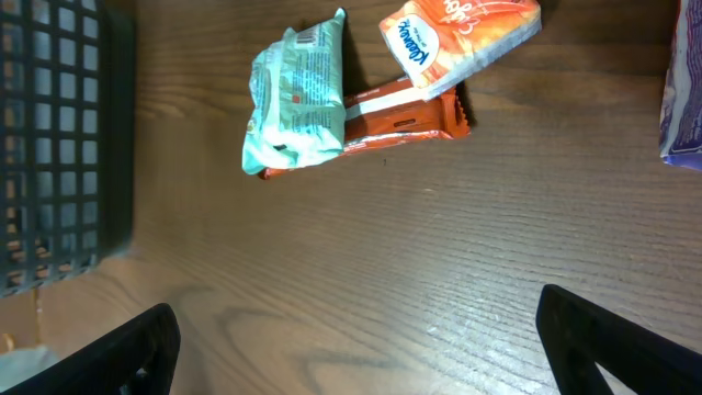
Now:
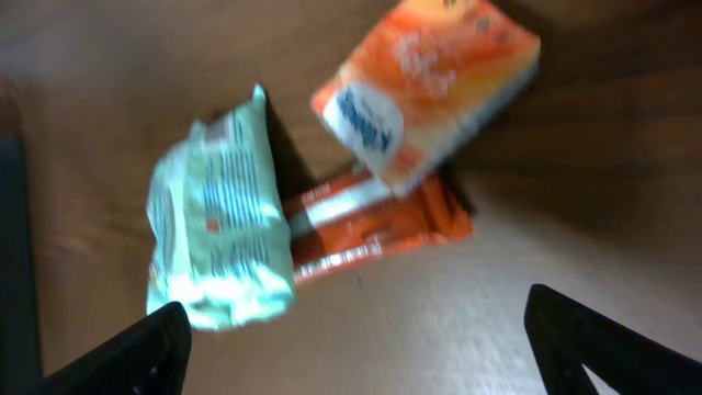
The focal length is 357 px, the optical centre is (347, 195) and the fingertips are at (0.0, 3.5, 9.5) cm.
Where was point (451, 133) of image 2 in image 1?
[469, 60]
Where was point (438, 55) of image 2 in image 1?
[472, 5]
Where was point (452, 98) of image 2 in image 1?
[474, 36]
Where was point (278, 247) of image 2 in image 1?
[337, 121]
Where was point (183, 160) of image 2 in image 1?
[281, 51]
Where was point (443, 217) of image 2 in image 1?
[451, 122]
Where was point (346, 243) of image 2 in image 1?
[382, 129]
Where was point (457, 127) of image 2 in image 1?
[474, 58]
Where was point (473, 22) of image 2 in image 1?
out of view
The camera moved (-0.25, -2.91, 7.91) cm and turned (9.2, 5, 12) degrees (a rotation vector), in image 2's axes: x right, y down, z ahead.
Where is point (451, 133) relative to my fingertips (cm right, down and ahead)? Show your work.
Match in image 1: (469, 60)
Lens distortion: small
With the camera's turn undone = (469, 60) rotated by (-9.2, -5, -12) degrees = (408, 107)
Shift in x = 408 − 451 = -43 px
Pixels from centre = 408 − 347 = 61 px
Depth = (focal length × move right − pixels from centre × move ahead) ÷ shift = (357 × (-0.25) − 61 × 7.91) ÷ (-43) = (-89.25 − 482.51) ÷ (-43) = -571.76 ÷ (-43) = 13.3 cm
Right of the camera = (x − centre x) × depth ÷ focal length = (451 − 347) × 13.3 ÷ 357 = 3.9 cm
Down from the camera = (y − centre y) × depth ÷ focal length = (133 − 195) × 13.3 ÷ 357 = -2.3 cm
From the fingertips = (right, down, depth) − fingertips = (3.9, -2.3, 13.3) − (0.0, 3.5, 9.5) = (3.9, -5.8, 3.8) cm
Between the fingers? no
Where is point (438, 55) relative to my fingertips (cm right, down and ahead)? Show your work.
Match in image 1: (472, 5)
Lens distortion: small
With the camera's turn undone = (472, 5) rotated by (-9.2, -5, -12) degrees = (398, 60)
Shift in x = 398 − 438 = -40 px
Pixels from centre = 398 − 347 = 51 px
Depth = (focal length × move right − pixels from centre × move ahead) ÷ shift = (357 × (-0.25) − 51 × 7.91) ÷ (-40) = (-89.25 − 403.41) ÷ (-40) = -492.66 ÷ (-40) = 12.3 cm
Right of the camera = (x − centre x) × depth ÷ focal length = (438 − 347) × 12.3 ÷ 357 = 3.1 cm
Down from the camera = (y − centre y) × depth ÷ focal length = (55 − 195) × 12.3 ÷ 357 = -4.8 cm
From the fingertips = (right, down, depth) − fingertips = (3.1, -4.8, 12.3) − (0.0, 3.5, 9.5) = (3.1, -8.3, 2.8) cm
Between the fingers? no
